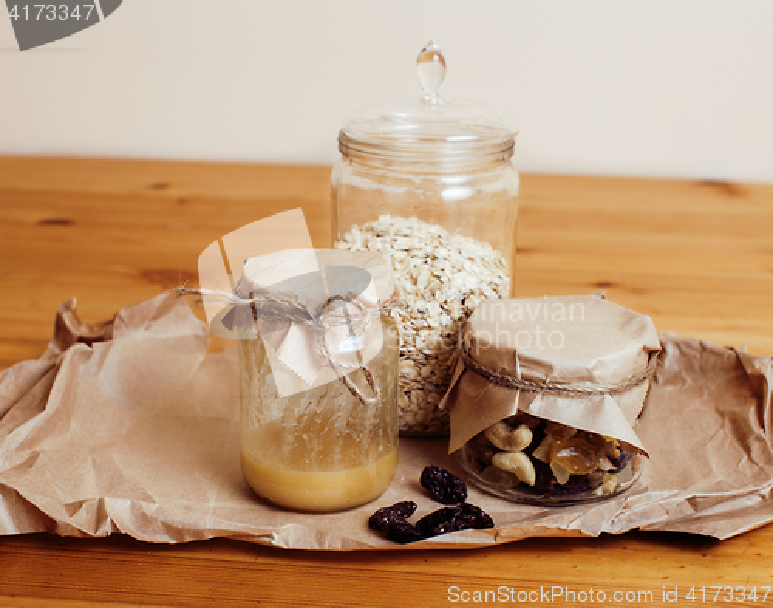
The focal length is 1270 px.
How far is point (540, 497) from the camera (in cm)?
67.6
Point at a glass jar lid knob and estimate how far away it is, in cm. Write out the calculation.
Location: (430, 70)
Opposite edges: (430, 40), (433, 102)
Size in pixels = √((433 − 430)² + (102 − 40)²) = 62 px
Real size ≈ 3.7 cm
Depth = focal length × real size / size in pixels = 1270 × 3.7 / 62 = 75.8 cm
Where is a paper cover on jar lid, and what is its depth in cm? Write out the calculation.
Location: (554, 365)
Opposite edges: (455, 373), (656, 358)
Size in pixels = √((656 − 455)² + (373 − 358)²) = 202 px
Real size ≈ 10.7 cm
Depth = focal length × real size / size in pixels = 1270 × 10.7 / 202 = 67.3 cm
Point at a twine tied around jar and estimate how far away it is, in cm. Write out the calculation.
Location: (306, 317)
Opposite edges: (178, 288), (377, 382)
Size in pixels = √((377 − 178)² + (382 − 288)²) = 220 px
Real size ≈ 11.0 cm
Depth = focal length × real size / size in pixels = 1270 × 11.0 / 220 = 63.5 cm
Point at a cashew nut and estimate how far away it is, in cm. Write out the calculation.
Location: (509, 437)
Opposite edges: (484, 433), (532, 438)
Size in pixels = √((532 − 484)² + (438 − 433)²) = 48 px
Real size ≈ 2.5 cm
Depth = focal length × real size / size in pixels = 1270 × 2.5 / 48 = 66.1 cm
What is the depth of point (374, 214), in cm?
78.7
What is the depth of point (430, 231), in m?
0.758
